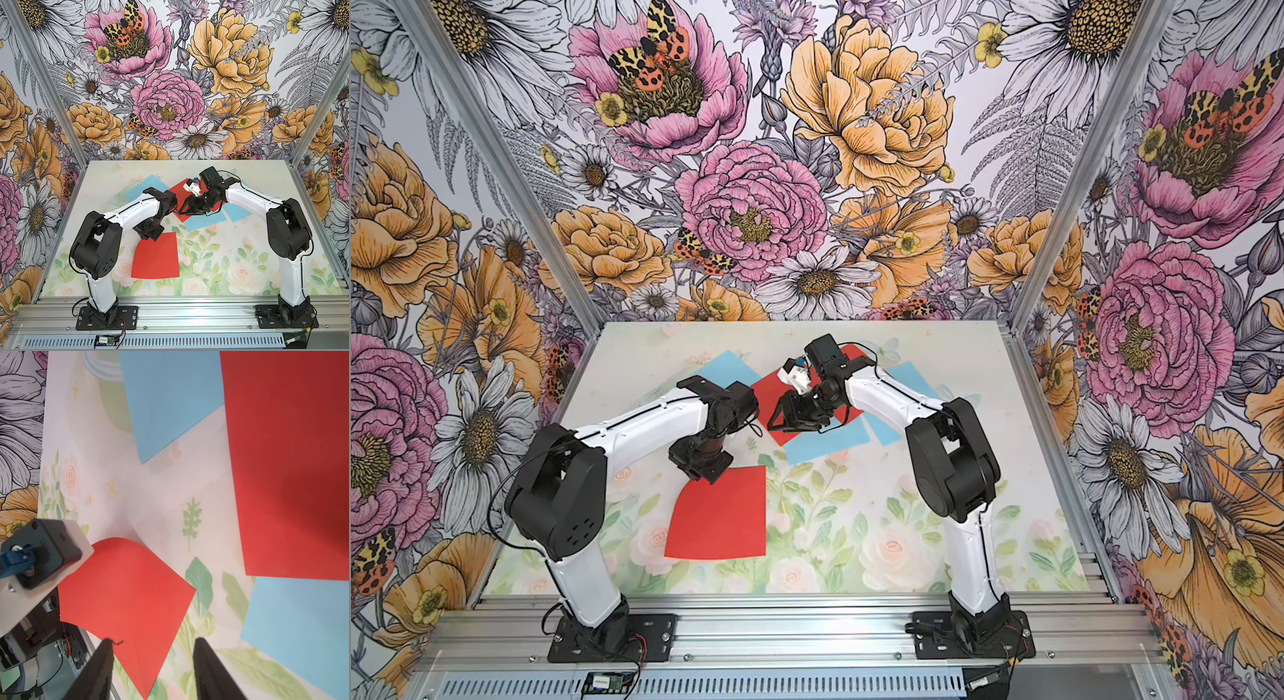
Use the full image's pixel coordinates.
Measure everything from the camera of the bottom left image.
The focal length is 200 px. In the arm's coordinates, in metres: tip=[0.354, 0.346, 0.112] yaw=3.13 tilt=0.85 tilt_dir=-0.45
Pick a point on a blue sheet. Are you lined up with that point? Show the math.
Blue sheet: at (347, 638)
Going straight down, the gripper lands at: (241, 585)
Offset right in the image ≈ 0.066 m
Offset up in the image ≈ -0.012 m
Image right, in the arm's axes = (cos(yaw), sin(yaw)) = (cos(3.13), sin(3.13)) = (-1.000, 0.012)
Image up, in the arm's axes = (-sin(yaw), cos(yaw)) = (-0.012, -1.000)
Move = offset right × image right + offset up × image up = 0.066 × (-1.000, 0.012) + (-0.012) × (-0.012, -1.000) = (-0.066, 0.013) m
Target = tip + move = (0.354, 0.346) + (-0.066, 0.013) = (0.288, 0.359) m
Length of the move = √((-0.066)² + 0.013²) = 0.067 m
Lined up (within 0.02 m)? 0.067 ≥ 0.02, so no
